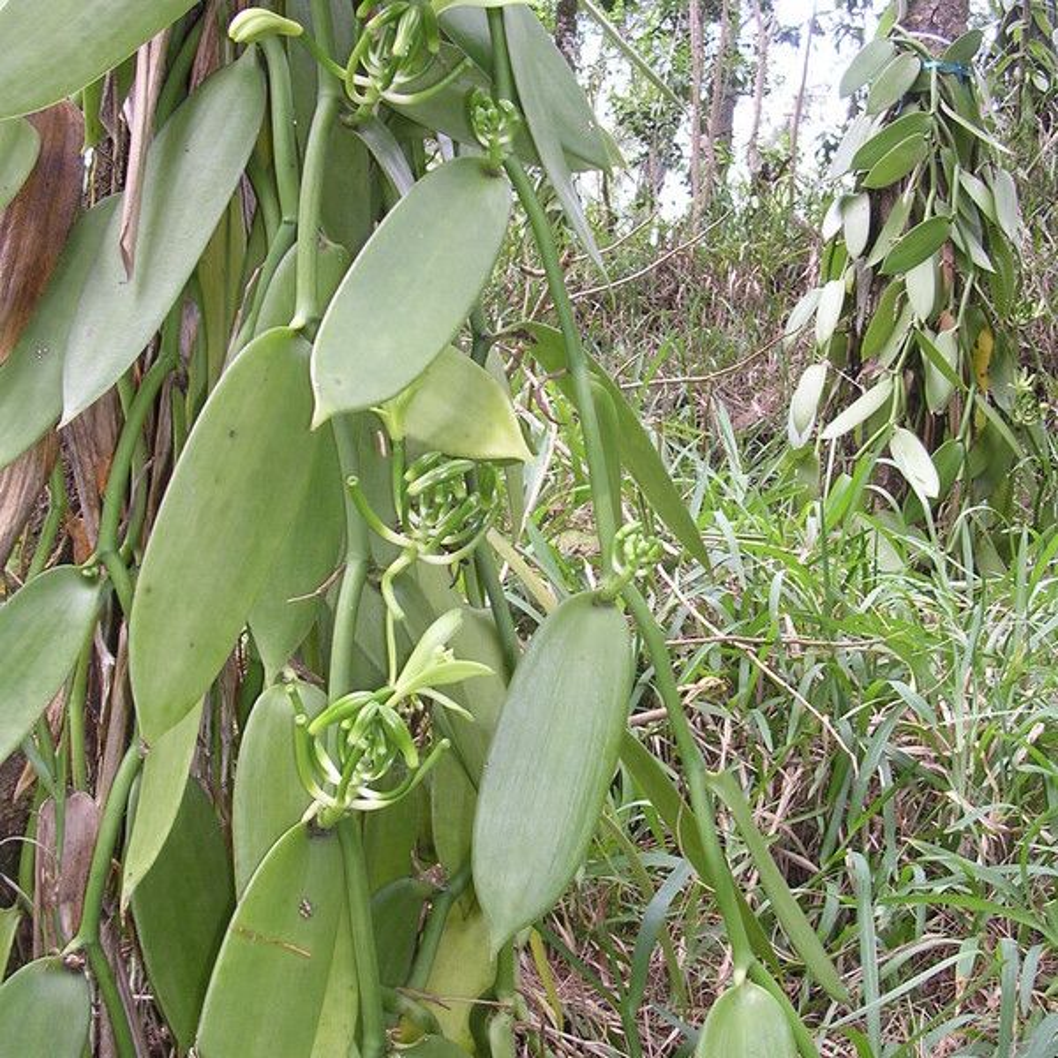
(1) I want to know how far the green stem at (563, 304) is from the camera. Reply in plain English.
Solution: Its depth is about 78.7 cm.
